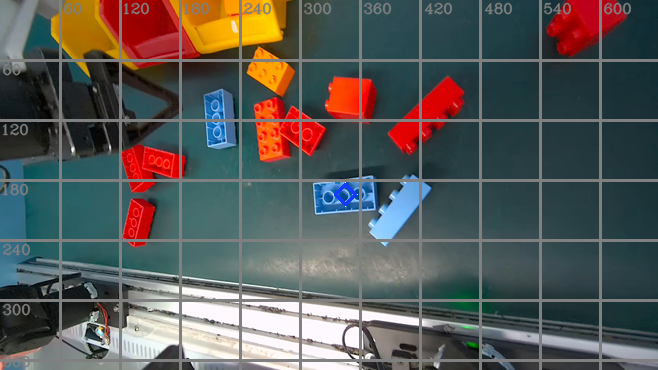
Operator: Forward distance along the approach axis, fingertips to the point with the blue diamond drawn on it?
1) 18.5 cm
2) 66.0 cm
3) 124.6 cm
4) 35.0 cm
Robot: 1
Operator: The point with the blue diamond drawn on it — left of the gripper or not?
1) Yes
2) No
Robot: 2
